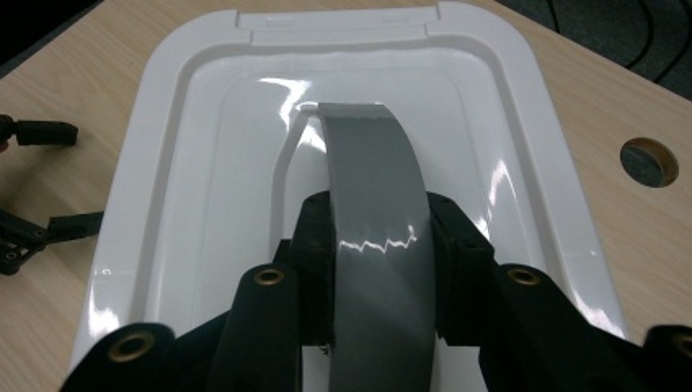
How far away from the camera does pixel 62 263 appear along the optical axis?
291 mm

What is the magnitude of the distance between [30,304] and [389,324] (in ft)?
1.110

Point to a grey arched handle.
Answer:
(368,164)

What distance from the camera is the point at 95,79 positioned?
1.155ft

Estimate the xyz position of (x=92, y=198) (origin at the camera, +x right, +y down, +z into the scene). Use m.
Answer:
(-0.223, 0.002, 0.310)

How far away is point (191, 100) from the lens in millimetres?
156

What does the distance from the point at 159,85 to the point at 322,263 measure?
0.396 ft

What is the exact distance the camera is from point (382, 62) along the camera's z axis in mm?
161

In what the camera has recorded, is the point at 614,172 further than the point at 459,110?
Yes

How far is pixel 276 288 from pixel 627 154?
0.395 m

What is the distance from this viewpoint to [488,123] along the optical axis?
14.2 cm

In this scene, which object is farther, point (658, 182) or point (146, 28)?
point (146, 28)

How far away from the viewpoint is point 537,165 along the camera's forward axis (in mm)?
120

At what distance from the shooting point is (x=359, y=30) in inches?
6.48

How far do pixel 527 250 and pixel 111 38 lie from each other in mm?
436

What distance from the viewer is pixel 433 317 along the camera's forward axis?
0.247 feet

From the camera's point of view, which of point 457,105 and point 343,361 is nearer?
point 343,361

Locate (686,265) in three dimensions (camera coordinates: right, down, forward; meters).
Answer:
(0.276, 0.056, 0.286)
